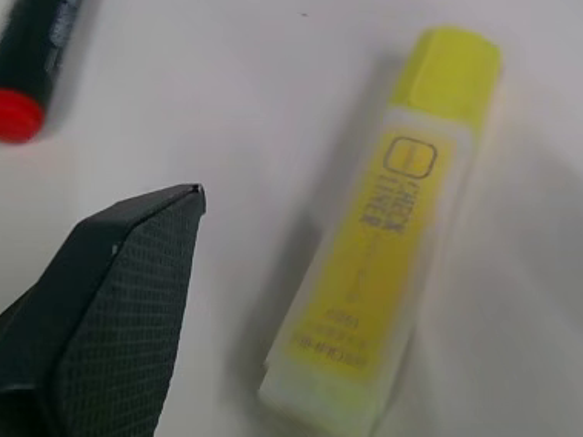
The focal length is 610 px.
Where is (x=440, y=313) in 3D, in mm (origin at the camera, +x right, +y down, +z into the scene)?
(34, 22, 140)

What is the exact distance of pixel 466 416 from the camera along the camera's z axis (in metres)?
0.127

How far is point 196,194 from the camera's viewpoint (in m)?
0.102

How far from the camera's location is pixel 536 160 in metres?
0.161

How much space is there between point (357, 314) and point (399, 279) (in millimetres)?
12

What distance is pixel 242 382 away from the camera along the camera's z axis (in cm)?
13.6

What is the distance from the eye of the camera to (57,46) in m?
0.189

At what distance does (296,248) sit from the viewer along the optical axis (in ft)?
0.502

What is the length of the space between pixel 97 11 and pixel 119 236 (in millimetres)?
161

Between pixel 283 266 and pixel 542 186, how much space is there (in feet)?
0.232

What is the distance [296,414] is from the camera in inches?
4.95

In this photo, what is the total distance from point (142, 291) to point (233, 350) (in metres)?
0.065

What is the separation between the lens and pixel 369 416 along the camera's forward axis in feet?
0.398

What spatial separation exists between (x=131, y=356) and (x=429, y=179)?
0.294 feet

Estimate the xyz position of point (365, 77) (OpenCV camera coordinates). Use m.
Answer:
(0.023, -0.044, 0.185)

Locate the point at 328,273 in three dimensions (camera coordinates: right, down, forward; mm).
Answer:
(8, 12, 134)

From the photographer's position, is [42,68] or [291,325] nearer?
[291,325]

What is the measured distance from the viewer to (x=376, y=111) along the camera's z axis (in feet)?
0.580

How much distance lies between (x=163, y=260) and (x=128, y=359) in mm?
16

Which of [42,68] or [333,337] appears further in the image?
[42,68]
